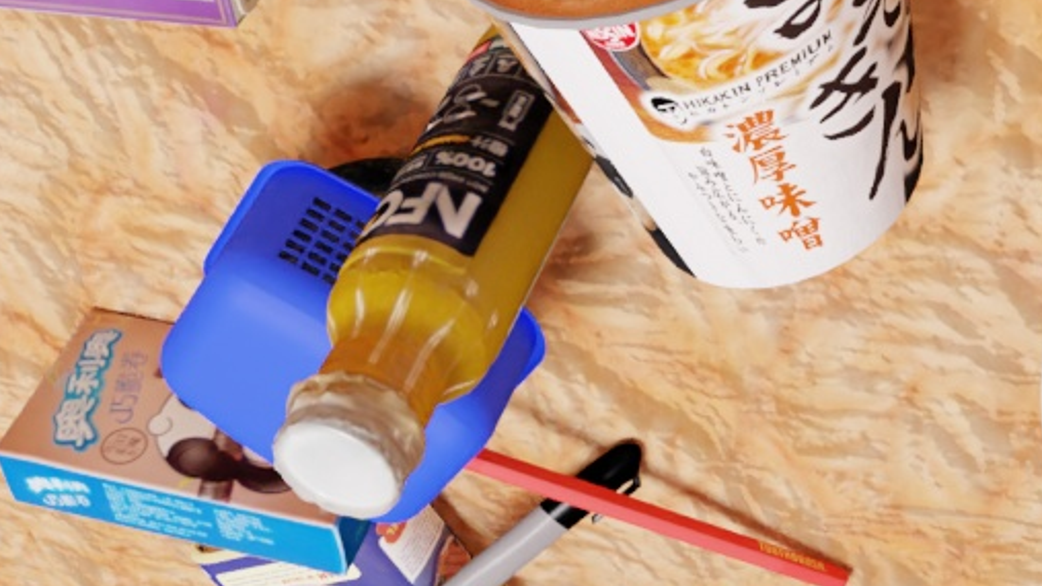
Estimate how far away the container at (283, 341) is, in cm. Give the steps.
Opposite edges: (207, 252), (488, 440)
True span ≈ 11.5 cm
Apparent span = √((488 − 207)² + (440 − 252)²) = 338 px
Focal length ≈ 1890 px
Distance = focal length × true span / apparent span = 1890 × 11.5 / 338 = 64.3 cm
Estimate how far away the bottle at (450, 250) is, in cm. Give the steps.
Opposite edges: (544, 92), (305, 501)
True span ≈ 14.4 cm
Apparent span = √((544 − 305)² + (501 − 92)²) = 474 px
Distance = focal length × true span / apparent span = 1890 × 14.4 / 474 = 57.4 cm
